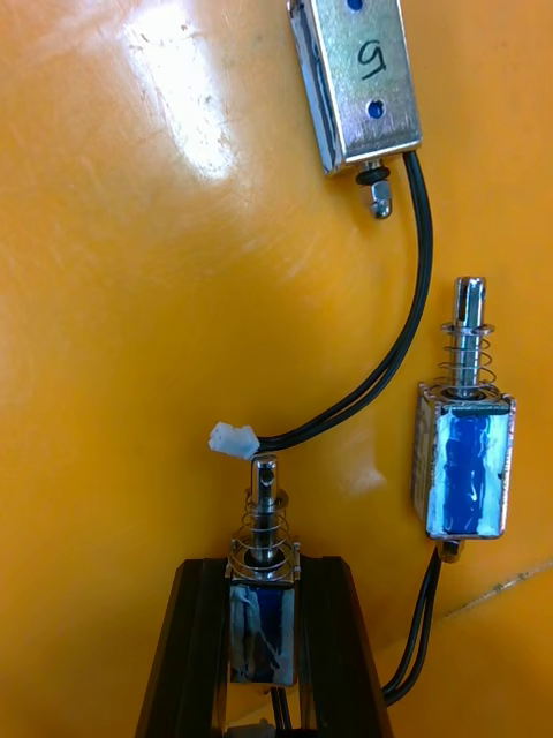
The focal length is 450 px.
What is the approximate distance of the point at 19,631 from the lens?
108 millimetres

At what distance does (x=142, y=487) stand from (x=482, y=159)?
9.7 cm

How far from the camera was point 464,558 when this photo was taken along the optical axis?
4.42 inches

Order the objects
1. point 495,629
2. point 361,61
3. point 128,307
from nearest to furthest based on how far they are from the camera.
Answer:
point 361,61 → point 128,307 → point 495,629

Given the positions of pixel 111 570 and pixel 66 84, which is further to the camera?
pixel 111 570

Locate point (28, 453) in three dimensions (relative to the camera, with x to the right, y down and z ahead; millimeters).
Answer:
(-50, 20, 96)

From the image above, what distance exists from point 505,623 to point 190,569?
83 mm

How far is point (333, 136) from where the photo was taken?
2.88 inches

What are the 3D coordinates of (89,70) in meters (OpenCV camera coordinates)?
(-0.031, -0.050, 0.078)

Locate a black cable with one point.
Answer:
(407, 331)

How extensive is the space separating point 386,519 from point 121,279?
8.0 cm

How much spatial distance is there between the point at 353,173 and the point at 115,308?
0.173 ft

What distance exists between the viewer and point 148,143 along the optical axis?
81 millimetres

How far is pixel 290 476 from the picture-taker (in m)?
0.102

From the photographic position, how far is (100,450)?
97 millimetres

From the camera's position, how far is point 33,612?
0.107m

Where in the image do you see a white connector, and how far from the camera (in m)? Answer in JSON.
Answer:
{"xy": [233, 439], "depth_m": 0.096}

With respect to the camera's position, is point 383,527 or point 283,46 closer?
point 283,46

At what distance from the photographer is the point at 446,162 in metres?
0.087
